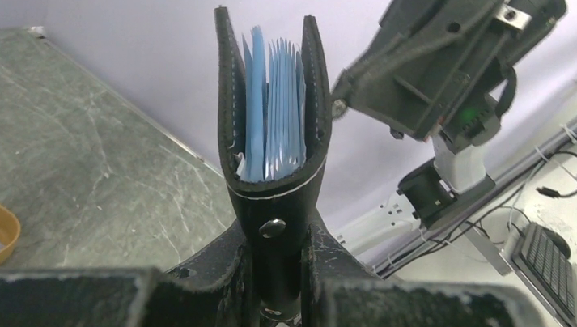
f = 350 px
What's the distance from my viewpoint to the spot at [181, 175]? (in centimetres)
Roughly 75.7 cm.
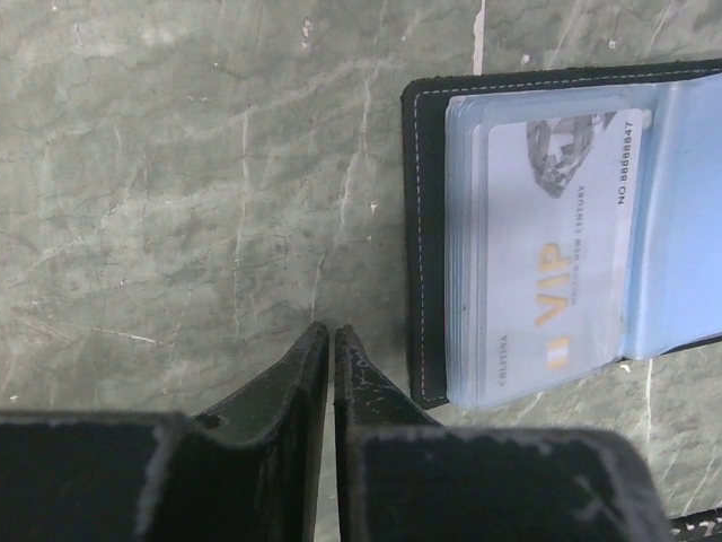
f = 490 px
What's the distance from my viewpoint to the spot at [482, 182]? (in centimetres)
Roughly 13.3 cm.
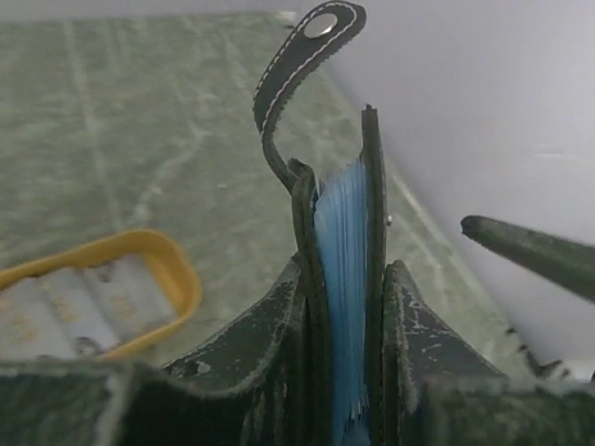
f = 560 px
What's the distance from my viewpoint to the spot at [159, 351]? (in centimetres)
Roughly 55.1 cm.
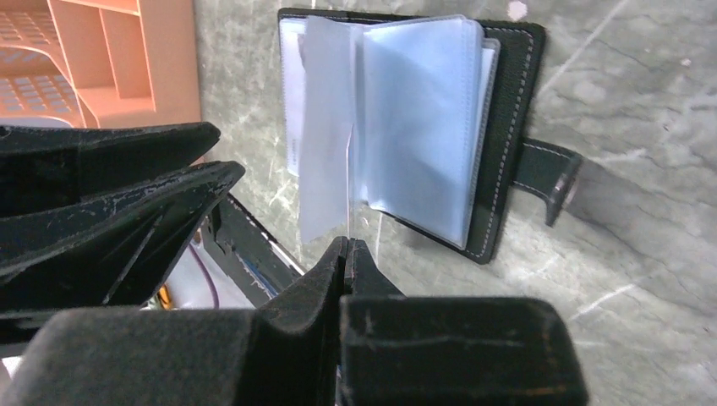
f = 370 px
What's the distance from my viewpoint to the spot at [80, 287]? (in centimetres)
Roughly 14.3 cm.
